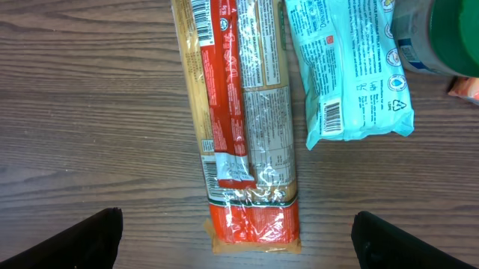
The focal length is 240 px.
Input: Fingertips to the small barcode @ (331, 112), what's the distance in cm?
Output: 12.9
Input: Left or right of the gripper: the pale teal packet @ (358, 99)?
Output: right
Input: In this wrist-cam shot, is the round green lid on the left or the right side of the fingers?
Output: right
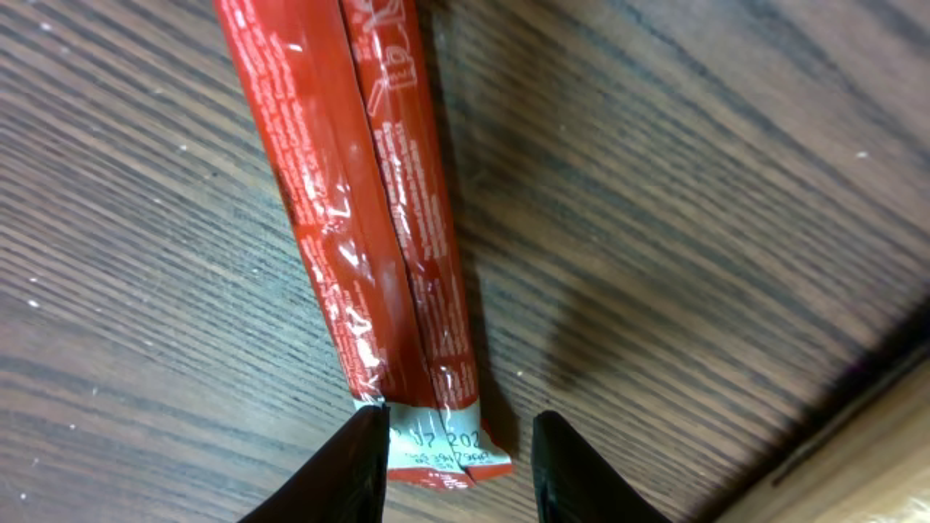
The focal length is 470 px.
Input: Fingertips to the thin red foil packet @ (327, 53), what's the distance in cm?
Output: 7.3
